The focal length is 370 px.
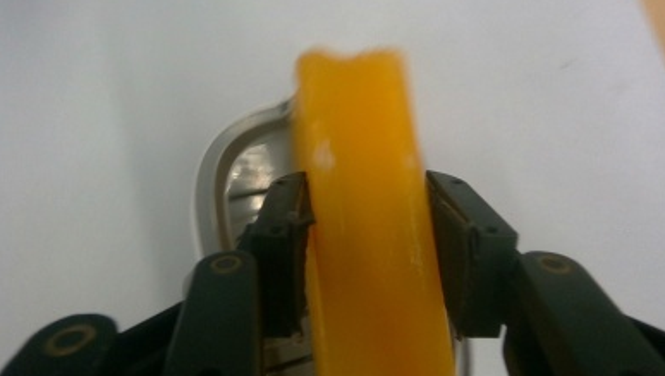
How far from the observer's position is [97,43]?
0.638 ft

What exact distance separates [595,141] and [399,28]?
118 millimetres

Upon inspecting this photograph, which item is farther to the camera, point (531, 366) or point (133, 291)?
point (133, 291)

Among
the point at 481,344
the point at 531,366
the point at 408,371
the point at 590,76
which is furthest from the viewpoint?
the point at 590,76

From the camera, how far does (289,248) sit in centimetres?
7.6

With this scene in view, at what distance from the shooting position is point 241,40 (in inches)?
7.71

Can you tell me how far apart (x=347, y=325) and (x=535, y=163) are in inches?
5.74

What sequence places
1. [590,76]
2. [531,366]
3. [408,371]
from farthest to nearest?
[590,76] > [408,371] > [531,366]

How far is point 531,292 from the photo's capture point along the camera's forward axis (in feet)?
0.206

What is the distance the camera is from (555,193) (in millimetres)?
186

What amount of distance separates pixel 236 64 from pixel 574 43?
0.182 metres

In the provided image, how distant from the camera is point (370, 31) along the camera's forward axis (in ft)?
0.649

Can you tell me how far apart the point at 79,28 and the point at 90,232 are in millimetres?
109

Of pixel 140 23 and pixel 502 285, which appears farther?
pixel 140 23

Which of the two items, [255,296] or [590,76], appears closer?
[255,296]

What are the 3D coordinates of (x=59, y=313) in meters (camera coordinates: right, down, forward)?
(-0.127, 0.058, 0.174)

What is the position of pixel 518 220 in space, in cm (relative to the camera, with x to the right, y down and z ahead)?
(9.2, 1.6, 18.4)

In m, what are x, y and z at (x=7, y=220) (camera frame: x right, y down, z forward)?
(-0.157, 0.016, 0.180)

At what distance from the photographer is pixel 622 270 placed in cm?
18.1

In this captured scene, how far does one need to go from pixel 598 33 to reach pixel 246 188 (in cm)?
20.6

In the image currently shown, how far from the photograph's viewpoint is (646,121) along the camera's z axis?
193 millimetres

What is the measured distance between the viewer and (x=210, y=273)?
68 mm

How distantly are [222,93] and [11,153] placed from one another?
10.8 centimetres
